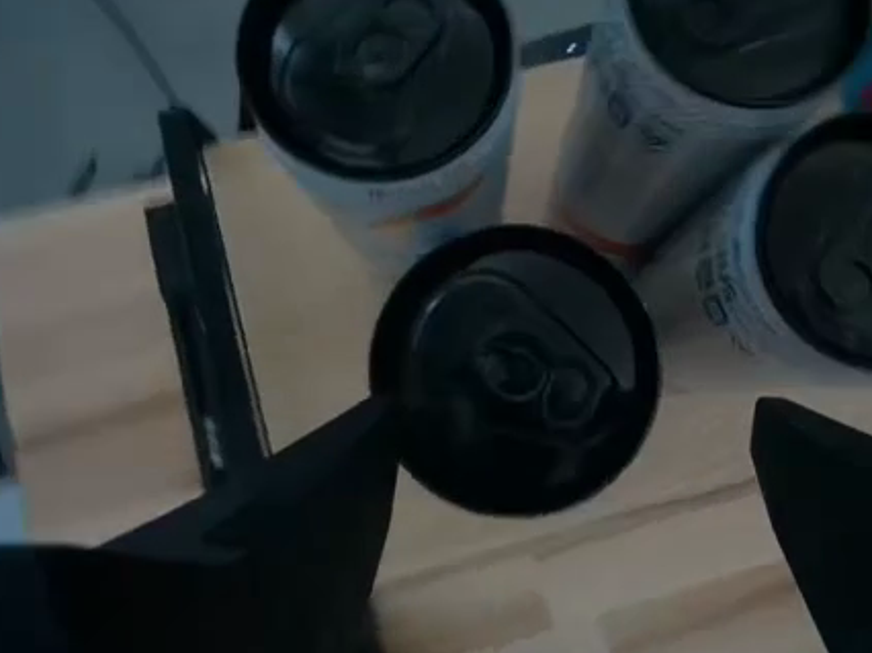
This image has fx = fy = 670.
1. Once the image is turned upside down by a half-turn rotation, is the black-topped can located at column 834, row 277 on the right or left of the black-lidded can located at column 514, row 349?
left
2. If a robot sorting these two by position mixed up its rule and ordered them left-to-right instead of right-to-left, which comes first, the black-topped can located at column 834, row 277 or the black-lidded can located at column 514, row 349?
the black-lidded can
